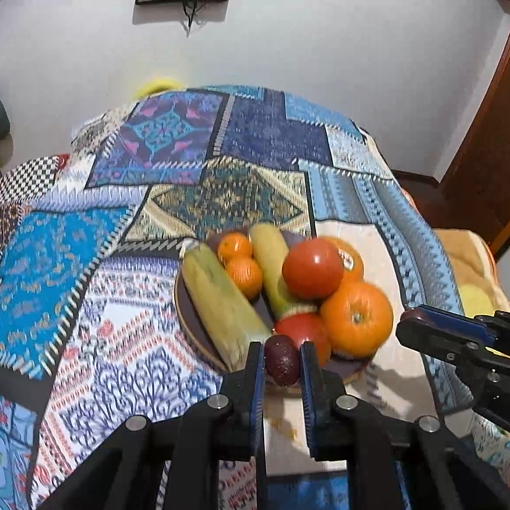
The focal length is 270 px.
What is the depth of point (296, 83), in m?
1.11
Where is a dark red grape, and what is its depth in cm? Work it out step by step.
Location: (281, 360)
Opposite edges: (280, 334), (284, 387)
Span in the image = sqrt((284 - 280)^2 + (387 - 334)^2) = 53 px
Physical span: about 2.4 cm
Distance from the camera = focal length * physical span / span in the image = 270 * 2.4 / 53 = 12.2 cm
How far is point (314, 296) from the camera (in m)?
0.20
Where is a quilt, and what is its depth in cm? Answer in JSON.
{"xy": [64, 271], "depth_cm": 21.6}
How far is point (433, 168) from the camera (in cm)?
190.5
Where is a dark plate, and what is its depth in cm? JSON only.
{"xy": [187, 324], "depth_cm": 18.8}
